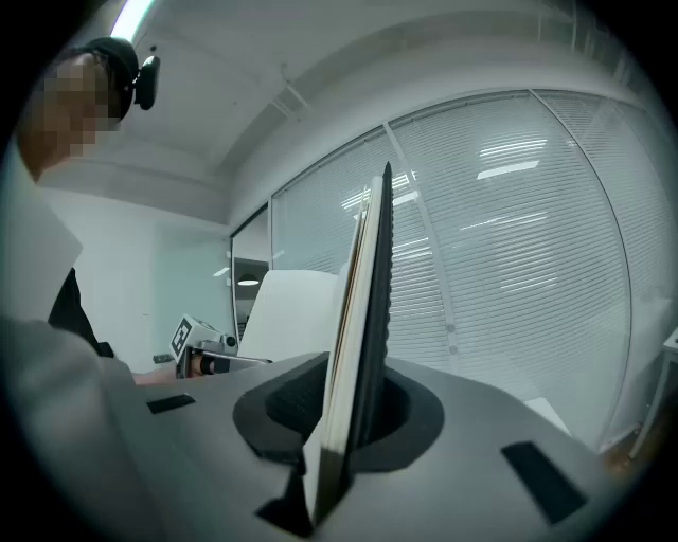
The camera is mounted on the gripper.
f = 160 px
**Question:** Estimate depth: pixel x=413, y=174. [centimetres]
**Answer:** 79.1 cm

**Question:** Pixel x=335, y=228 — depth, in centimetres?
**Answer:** 103.8 cm

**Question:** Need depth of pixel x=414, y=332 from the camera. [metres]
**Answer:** 0.722 m

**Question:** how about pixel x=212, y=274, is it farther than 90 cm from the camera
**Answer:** yep

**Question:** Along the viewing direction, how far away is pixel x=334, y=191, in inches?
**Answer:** 42.5 in

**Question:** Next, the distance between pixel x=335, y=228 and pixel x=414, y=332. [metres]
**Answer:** 0.781 m

